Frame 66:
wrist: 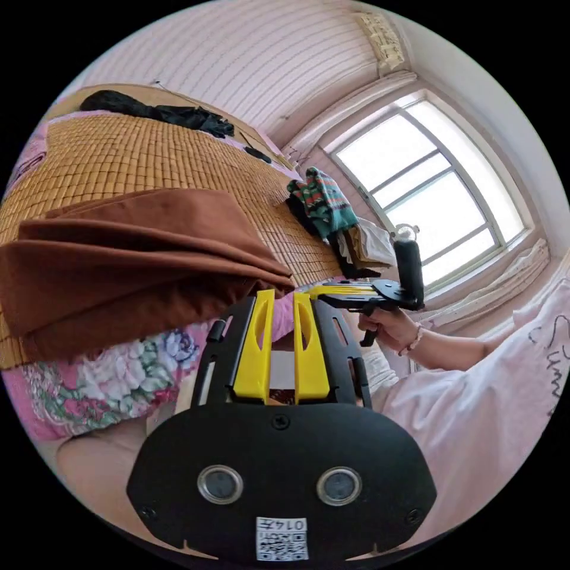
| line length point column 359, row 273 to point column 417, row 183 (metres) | 1.7 |
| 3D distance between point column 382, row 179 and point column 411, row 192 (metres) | 0.4 |
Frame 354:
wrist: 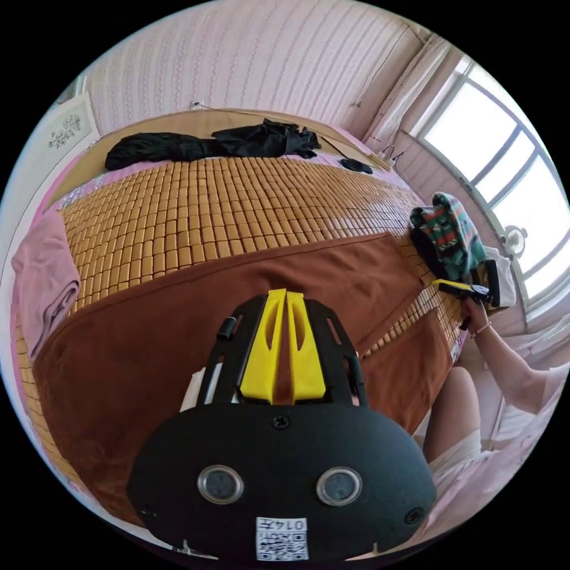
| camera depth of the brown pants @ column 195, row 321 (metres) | 0.2 |
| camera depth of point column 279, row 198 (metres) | 0.4 |
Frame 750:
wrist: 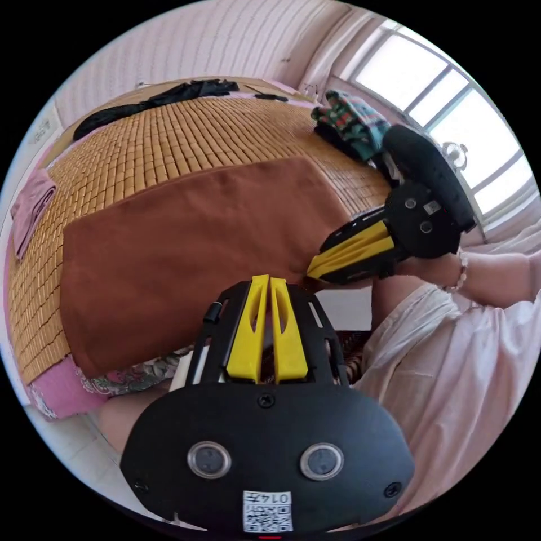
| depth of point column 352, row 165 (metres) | 0.5 |
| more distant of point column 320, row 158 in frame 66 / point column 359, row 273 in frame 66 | point column 320, row 158 in frame 66 |
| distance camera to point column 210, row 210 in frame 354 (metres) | 0.3 |
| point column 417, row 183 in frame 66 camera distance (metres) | 1.3 |
